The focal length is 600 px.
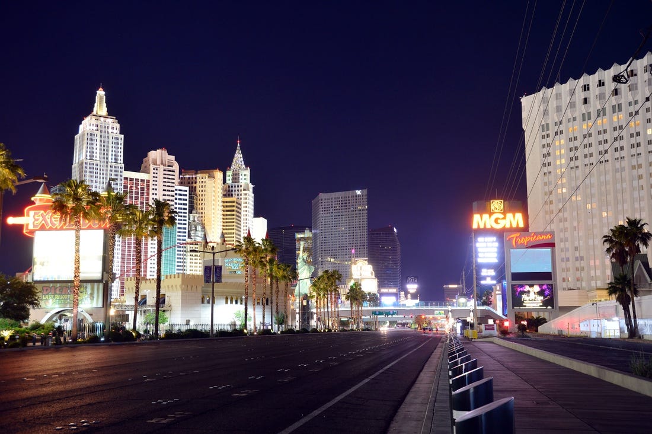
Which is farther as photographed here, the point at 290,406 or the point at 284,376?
the point at 284,376

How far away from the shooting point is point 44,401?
13117 millimetres

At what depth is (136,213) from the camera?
6481cm

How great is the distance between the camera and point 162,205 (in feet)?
218

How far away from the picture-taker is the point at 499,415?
4043mm

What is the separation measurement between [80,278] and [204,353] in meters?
40.7

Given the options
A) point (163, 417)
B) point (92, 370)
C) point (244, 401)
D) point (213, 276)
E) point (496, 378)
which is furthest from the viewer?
point (213, 276)

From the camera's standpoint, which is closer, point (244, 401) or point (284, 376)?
point (244, 401)

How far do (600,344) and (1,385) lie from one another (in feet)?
158

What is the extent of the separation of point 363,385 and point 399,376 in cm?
450

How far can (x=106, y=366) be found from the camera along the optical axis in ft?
78.0

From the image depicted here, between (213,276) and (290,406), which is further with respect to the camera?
(213,276)

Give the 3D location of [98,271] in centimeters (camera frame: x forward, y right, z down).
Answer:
(7056, -2673, 643)

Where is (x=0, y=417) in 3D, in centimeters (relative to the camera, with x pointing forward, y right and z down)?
(1089, -589, 362)

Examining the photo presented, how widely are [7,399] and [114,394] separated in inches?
92.0

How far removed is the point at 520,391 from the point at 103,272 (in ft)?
208

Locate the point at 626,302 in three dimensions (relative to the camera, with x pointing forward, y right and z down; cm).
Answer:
(7275, 3631, 1029)

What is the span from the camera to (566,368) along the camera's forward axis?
2177 centimetres

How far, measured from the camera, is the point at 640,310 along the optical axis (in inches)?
2960

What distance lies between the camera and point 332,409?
42.2ft

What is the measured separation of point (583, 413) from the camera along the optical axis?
10766 millimetres

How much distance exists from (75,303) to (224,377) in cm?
3628

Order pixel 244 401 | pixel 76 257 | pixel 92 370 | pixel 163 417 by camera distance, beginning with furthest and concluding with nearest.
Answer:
pixel 76 257
pixel 92 370
pixel 244 401
pixel 163 417
